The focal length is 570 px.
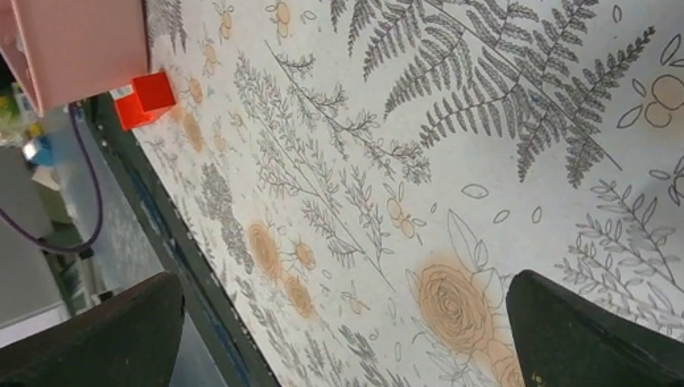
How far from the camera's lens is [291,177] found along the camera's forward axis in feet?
1.03

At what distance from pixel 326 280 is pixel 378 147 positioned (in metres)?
0.10

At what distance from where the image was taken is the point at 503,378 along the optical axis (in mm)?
221

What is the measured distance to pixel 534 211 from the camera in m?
0.18

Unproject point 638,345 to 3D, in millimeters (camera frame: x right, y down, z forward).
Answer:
(48, 25, 91)

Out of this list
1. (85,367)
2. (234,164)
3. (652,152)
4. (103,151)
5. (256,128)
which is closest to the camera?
(85,367)

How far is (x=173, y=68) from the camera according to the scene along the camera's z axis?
0.41 meters

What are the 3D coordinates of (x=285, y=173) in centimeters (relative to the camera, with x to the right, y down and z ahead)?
(-3.1, -1.1, 31.7)

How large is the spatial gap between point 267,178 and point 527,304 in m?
0.22

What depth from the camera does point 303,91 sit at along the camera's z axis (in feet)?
0.91

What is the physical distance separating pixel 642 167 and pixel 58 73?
0.38 meters

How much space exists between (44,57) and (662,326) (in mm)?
389

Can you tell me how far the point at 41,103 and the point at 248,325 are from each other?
221 mm

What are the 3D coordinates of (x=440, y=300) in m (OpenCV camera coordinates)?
(0.042, 0.045, 0.240)

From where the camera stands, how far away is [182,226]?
0.51 meters

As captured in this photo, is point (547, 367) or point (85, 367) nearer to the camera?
point (85, 367)

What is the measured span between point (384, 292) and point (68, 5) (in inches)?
11.09

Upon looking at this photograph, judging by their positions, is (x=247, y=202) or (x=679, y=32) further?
(x=247, y=202)

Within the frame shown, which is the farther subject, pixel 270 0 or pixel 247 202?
pixel 247 202

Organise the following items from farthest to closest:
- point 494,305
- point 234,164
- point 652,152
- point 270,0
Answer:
point 234,164 → point 270,0 → point 494,305 → point 652,152

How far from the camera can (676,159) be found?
0.465ft

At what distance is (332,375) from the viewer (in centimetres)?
35.4

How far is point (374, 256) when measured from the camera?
0.886 ft
